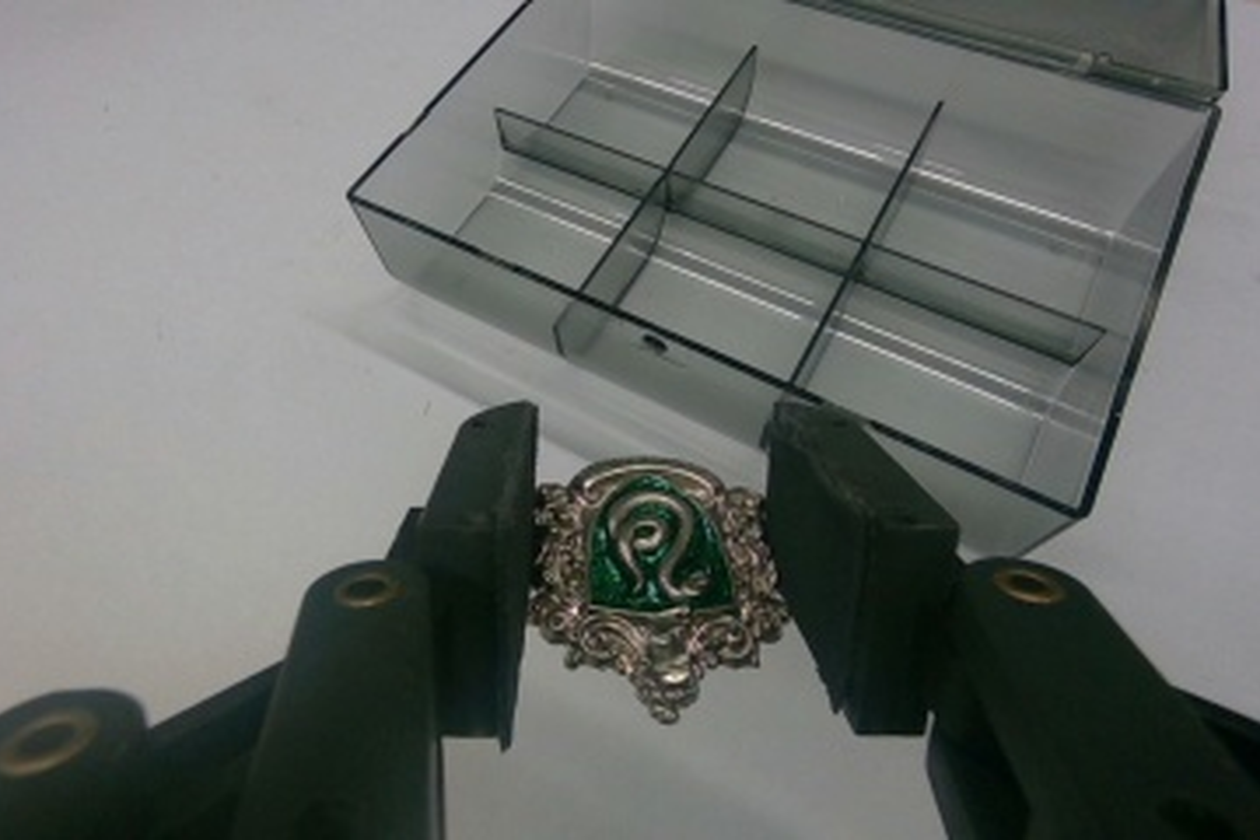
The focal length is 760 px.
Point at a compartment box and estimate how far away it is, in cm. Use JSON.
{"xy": [820, 201], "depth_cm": 23.8}
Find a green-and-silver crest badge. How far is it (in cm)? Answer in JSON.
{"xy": [656, 603], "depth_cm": 9.0}
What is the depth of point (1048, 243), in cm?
22.2
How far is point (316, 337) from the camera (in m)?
0.231
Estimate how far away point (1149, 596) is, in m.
0.177
